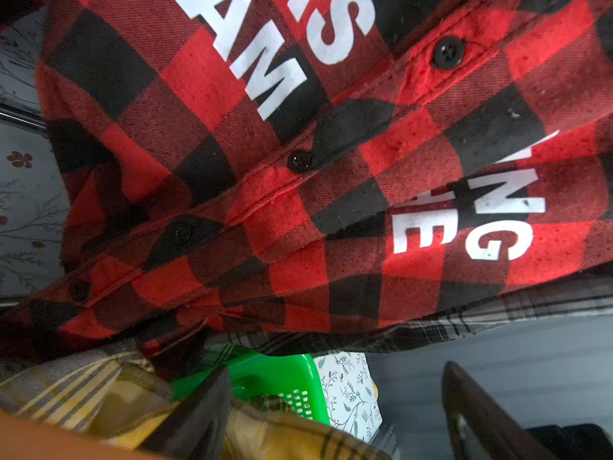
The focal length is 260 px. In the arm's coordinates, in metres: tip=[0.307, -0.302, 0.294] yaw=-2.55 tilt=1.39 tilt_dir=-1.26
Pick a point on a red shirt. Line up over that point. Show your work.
Red shirt: at (254, 130)
Going straight down, the gripper lands at: (115, 423)
Error right in the image ≈ -0.052 m (as if seen from straight overhead; perspective puts the point's pixel right of the landing spot)
Error up in the image ≈ 0.122 m
Image right, in the arm's axes = (cos(yaw), sin(yaw)) = (cos(-2.55), sin(-2.55)) = (-0.830, -0.558)
Image up, in the arm's axes = (-sin(yaw), cos(yaw)) = (0.558, -0.830)
Move = error right * image right + error up * image up = -0.052 * (-0.830, -0.558) + 0.122 * (0.558, -0.830) = (0.111, -0.072) m
Goal = tip + move = (0.307, -0.302) + (0.111, -0.072) = (0.418, -0.374) m
Length of the move = sqrt(0.111^2 + (-0.072)^2) = 0.132 m
Already lined up (within 0.02 m)? 0.132 >= 0.02, so no
